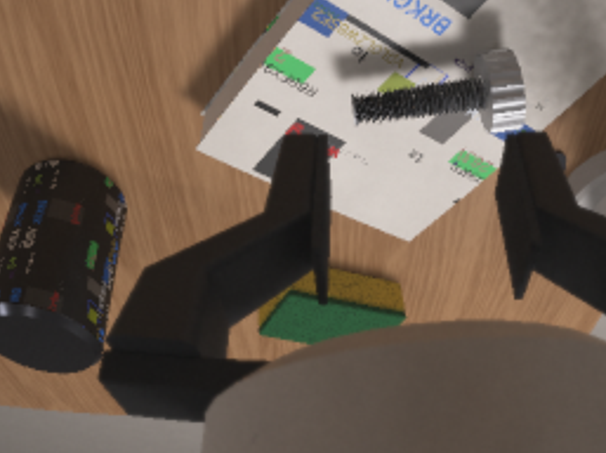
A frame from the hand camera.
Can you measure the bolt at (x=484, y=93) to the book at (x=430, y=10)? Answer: About 1.7 inches
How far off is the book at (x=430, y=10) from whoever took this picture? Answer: About 10.2 inches
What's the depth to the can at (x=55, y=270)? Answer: About 12.4 inches
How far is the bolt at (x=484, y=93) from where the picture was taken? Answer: About 10.4 inches
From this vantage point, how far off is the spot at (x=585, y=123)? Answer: About 13.9 inches
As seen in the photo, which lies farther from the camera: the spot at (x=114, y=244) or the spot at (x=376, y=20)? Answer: The spot at (x=114, y=244)
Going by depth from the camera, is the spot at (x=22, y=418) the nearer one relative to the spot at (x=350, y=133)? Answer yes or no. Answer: No
